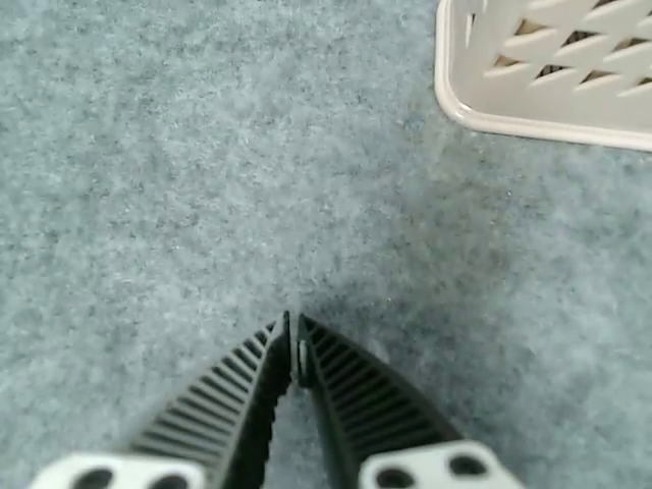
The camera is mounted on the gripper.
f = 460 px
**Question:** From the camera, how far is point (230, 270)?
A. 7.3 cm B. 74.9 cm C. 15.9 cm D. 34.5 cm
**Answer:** C

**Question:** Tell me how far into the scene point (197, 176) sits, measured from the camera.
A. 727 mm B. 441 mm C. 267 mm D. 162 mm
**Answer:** D

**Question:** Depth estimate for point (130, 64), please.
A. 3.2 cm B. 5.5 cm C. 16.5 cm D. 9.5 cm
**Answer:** C

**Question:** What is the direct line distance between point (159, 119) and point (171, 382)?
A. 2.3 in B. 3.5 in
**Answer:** B

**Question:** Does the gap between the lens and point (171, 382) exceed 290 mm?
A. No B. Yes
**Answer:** A

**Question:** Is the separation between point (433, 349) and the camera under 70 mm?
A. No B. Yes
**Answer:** A

